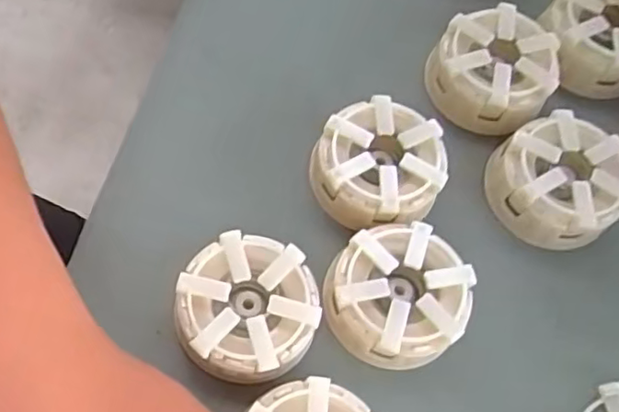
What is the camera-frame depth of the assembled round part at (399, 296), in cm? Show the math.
Opposite edges: (322, 294), (474, 294)
True span parallel to the image plane ≈ 6.8 cm
Span in the image = 474 − 322 = 152 px
Focal length ≈ 610 px
Depth = focal length × true span / span in the image = 610 × 6.8 / 152 = 27.3 cm
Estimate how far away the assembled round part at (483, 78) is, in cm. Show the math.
Opposite edges: (423, 71), (559, 71)
True span parallel to the image plane ≈ 6.8 cm
Span in the image = 559 − 423 = 136 px
Depth = focal length × true span / span in the image = 610 × 6.8 / 136 = 30.5 cm
